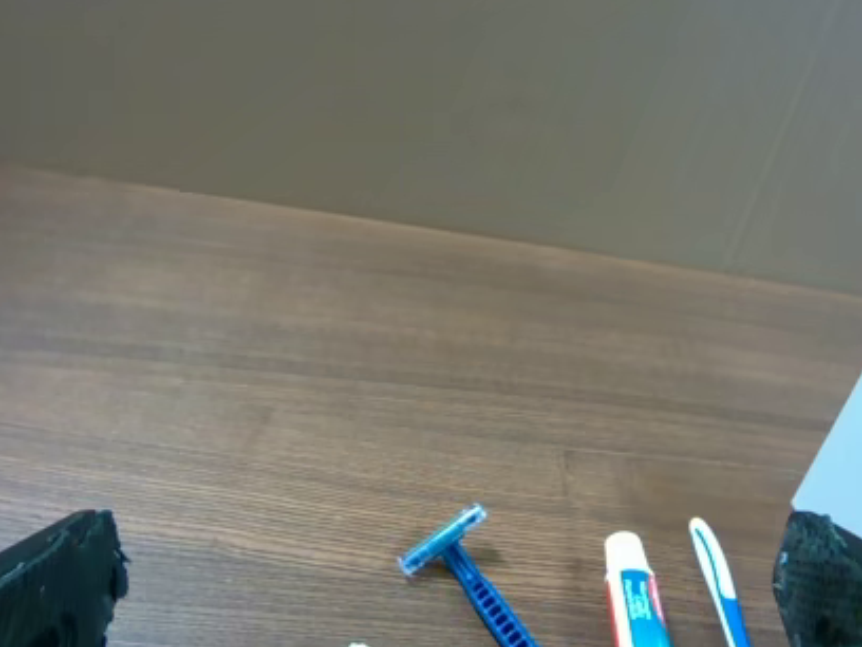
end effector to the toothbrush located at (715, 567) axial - 0.156 m
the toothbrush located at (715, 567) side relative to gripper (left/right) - right
